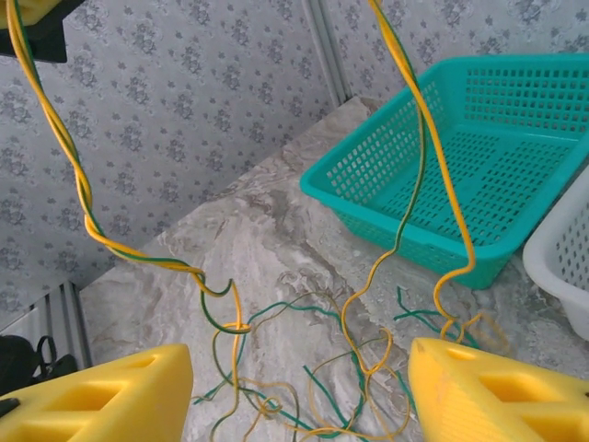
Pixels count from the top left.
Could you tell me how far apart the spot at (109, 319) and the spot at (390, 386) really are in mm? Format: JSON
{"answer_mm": 437}
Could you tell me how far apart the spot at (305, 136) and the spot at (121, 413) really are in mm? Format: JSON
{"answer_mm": 746}
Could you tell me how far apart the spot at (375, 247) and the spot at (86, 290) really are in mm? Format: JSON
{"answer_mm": 515}
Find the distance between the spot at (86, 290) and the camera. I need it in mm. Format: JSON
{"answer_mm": 638}
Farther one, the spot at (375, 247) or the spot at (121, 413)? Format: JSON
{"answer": "spot at (375, 247)"}
